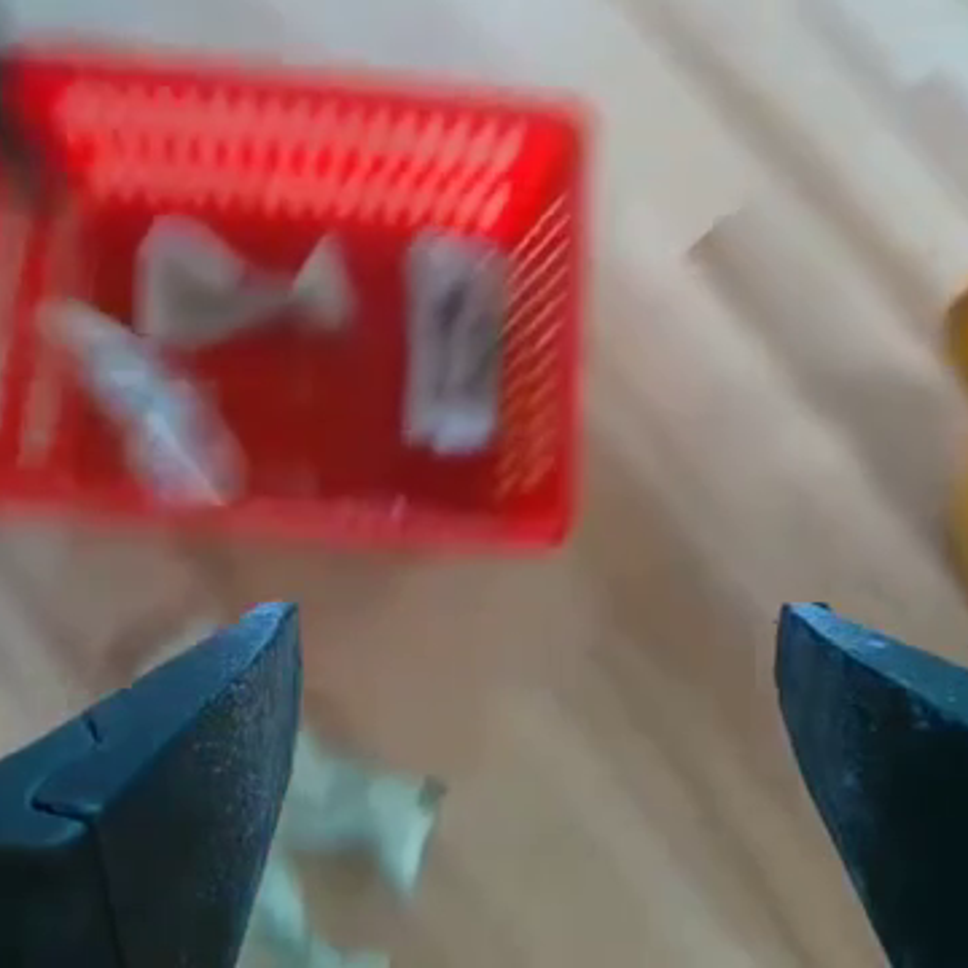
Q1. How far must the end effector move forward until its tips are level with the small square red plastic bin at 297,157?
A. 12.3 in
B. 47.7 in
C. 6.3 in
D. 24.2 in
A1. C

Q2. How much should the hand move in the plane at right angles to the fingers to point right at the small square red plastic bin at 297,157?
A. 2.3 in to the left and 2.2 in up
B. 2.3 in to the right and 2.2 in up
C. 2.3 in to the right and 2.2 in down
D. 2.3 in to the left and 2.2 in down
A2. A

